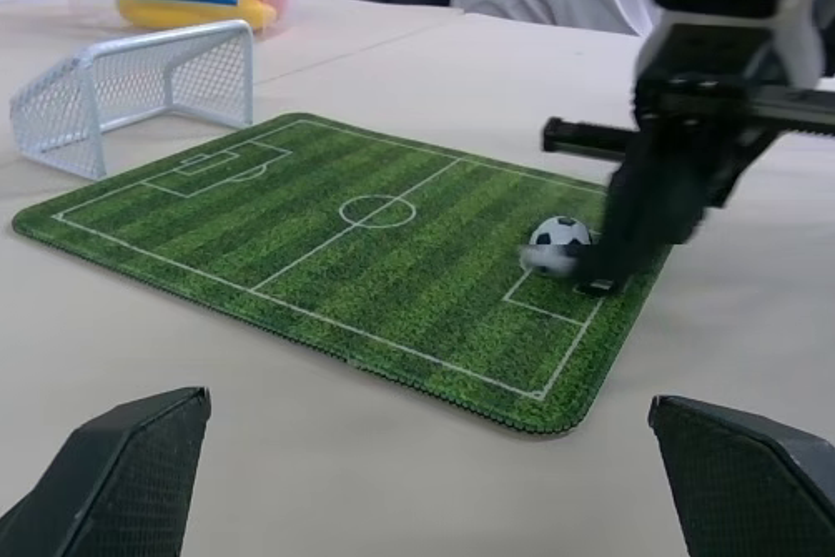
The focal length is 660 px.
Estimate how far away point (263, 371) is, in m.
0.20
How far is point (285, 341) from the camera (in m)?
0.21
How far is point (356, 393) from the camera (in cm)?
18.9
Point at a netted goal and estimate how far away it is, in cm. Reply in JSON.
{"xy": [137, 88], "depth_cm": 35.0}
